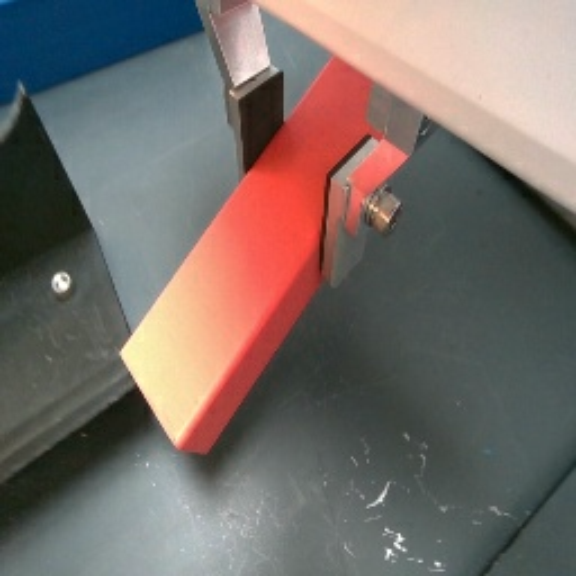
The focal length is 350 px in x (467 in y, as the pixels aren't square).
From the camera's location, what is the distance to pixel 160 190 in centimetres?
23.2

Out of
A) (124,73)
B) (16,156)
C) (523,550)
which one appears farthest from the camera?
(124,73)

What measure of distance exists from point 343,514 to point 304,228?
96 millimetres

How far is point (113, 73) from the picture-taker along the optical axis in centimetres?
28.4

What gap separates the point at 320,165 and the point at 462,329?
4.41 inches

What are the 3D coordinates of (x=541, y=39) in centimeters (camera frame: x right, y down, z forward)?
(4.0, -2.9, 5.4)

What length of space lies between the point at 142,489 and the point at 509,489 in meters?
0.167

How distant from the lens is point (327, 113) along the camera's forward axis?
0.490 ft

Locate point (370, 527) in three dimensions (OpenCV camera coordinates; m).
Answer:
(0.039, 0.078, 0.152)

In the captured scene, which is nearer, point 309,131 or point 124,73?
point 309,131

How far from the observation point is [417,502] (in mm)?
156

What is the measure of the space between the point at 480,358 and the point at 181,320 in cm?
15.4

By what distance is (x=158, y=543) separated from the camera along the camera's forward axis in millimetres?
148

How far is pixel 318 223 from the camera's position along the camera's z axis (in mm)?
136

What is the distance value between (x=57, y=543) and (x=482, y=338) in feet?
0.715

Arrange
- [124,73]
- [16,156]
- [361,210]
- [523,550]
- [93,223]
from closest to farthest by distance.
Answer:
1. [361,210]
2. [523,550]
3. [16,156]
4. [93,223]
5. [124,73]

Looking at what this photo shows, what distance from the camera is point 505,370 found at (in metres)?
0.183

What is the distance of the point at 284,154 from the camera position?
0.483 ft

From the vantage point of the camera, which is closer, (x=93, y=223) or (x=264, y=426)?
(x=264, y=426)

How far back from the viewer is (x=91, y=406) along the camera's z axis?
13.5cm

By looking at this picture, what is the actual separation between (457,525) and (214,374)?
0.118 m

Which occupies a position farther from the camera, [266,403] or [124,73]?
[124,73]

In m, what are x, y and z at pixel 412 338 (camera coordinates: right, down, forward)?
(0.071, 0.021, 0.190)
